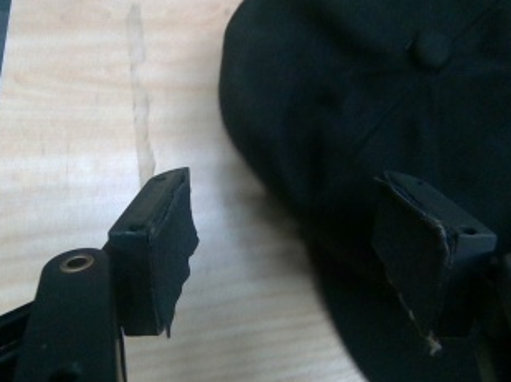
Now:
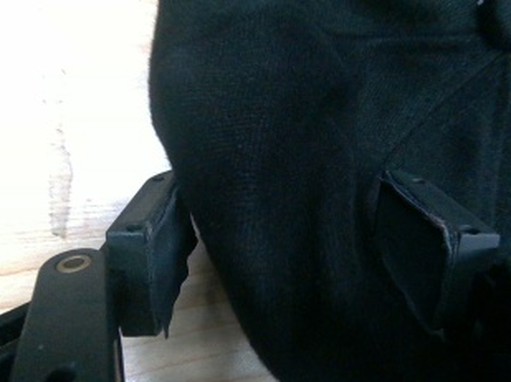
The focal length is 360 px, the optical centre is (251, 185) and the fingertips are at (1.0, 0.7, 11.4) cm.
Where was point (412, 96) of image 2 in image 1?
[375, 102]
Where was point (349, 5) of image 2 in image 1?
[332, 50]
